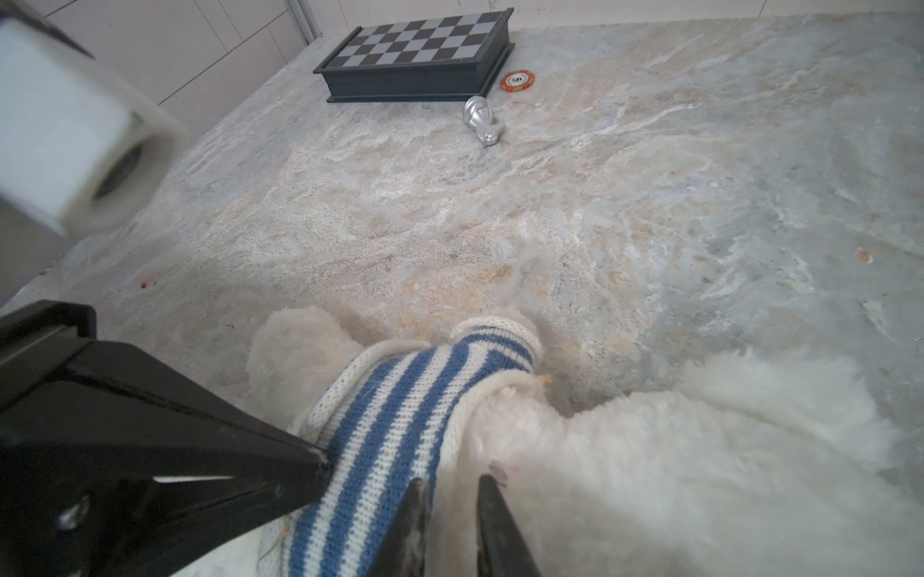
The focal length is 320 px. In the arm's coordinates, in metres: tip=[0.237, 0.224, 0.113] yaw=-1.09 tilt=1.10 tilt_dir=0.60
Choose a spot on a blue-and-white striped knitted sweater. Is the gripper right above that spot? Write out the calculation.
Blue-and-white striped knitted sweater: at (383, 431)
Going straight down, the gripper lands at: (445, 499)
Error right in the image ≈ -0.024 m
Error up in the image ≈ 0.023 m
Image right, in the arm's axes = (cos(yaw), sin(yaw)) = (cos(-1.09), sin(-1.09)) = (0.462, -0.887)
Image up, in the arm's axes = (-sin(yaw), cos(yaw)) = (0.887, 0.462)
Move = error right × image right + error up × image up = -0.024 × (0.462, -0.887) + 0.023 × (0.887, 0.462) = (0.009, 0.032) m
New position = tip + move = (0.237, 0.224) + (0.009, 0.032) = (0.246, 0.256) m
Distance to move = √(0.009² + 0.032²) = 0.033 m
Lined up (within 0.02 m)? 0.033 ≥ 0.02, so no
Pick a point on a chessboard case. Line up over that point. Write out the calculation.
Chessboard case: at (457, 79)
Going straight down, the gripper lands at: (445, 499)
Error right in the image ≈ 0.005 m
Error up in the image ≈ 0.419 m
Image right, in the arm's axes = (cos(yaw), sin(yaw)) = (cos(-1.09), sin(-1.09)) = (0.462, -0.887)
Image up, in the arm's axes = (-sin(yaw), cos(yaw)) = (0.887, 0.462)
Move = error right × image right + error up × image up = 0.005 × (0.462, -0.887) + 0.419 × (0.887, 0.462) = (0.374, 0.189) m
New position = tip + move = (0.237, 0.224) + (0.374, 0.189) = (0.611, 0.413) m
Distance to move = √(0.374² + 0.189²) = 0.419 m
Lined up to begin with (within 0.02 m)? 0.419 ≥ 0.02, so no
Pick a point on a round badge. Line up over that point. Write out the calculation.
Round badge: at (518, 81)
Going straight down, the gripper lands at: (445, 499)
Error right in the image ≈ 0.075 m
Error up in the image ≈ 0.419 m
Image right, in the arm's axes = (cos(yaw), sin(yaw)) = (cos(-1.09), sin(-1.09)) = (0.462, -0.887)
Image up, in the arm's axes = (-sin(yaw), cos(yaw)) = (0.887, 0.462)
Move = error right × image right + error up × image up = 0.075 × (0.462, -0.887) + 0.419 × (0.887, 0.462) = (0.406, 0.127) m
New position = tip + move = (0.237, 0.224) + (0.406, 0.127) = (0.643, 0.351) m
Distance to move = √(0.406² + 0.127²) = 0.425 m
Lined up to begin with (within 0.02 m)? 0.425 ≥ 0.02, so no
